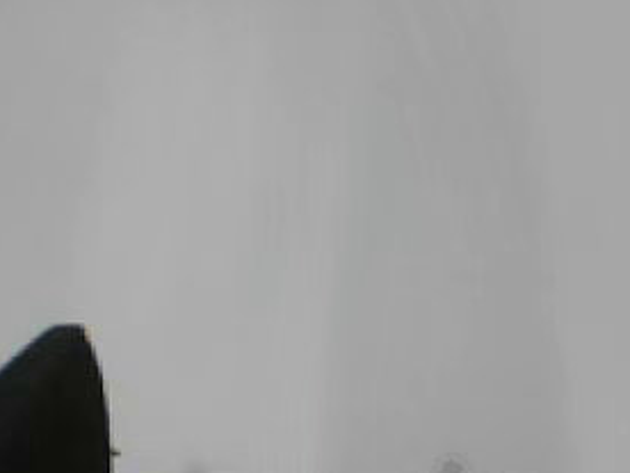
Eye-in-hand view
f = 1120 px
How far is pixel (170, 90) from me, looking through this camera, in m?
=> Approximately 0.358 m.
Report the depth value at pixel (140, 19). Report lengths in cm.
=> Approximately 37.5 cm.
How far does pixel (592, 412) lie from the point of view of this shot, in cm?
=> Approximately 29.0 cm.
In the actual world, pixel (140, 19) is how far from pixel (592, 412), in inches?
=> Approximately 7.7 in.
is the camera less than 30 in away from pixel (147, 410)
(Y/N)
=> Y.
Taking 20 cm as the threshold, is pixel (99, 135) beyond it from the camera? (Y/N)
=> Y.
